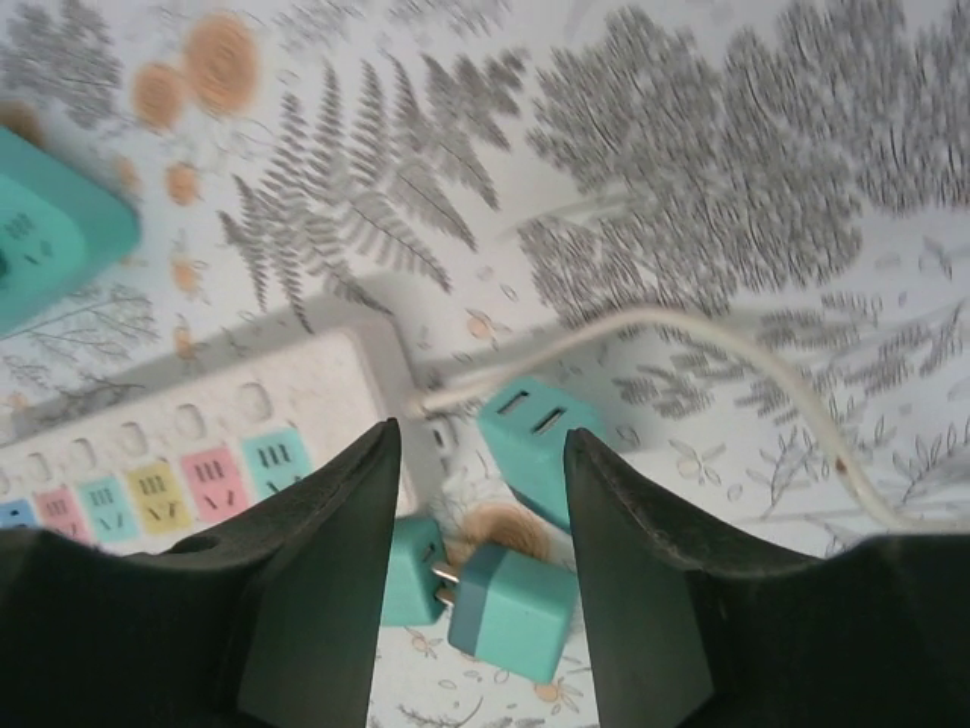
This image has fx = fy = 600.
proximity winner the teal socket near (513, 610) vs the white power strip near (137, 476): the teal socket
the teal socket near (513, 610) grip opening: 5 centimeters
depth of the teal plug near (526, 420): 19 centimeters
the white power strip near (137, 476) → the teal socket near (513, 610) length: 20 centimeters
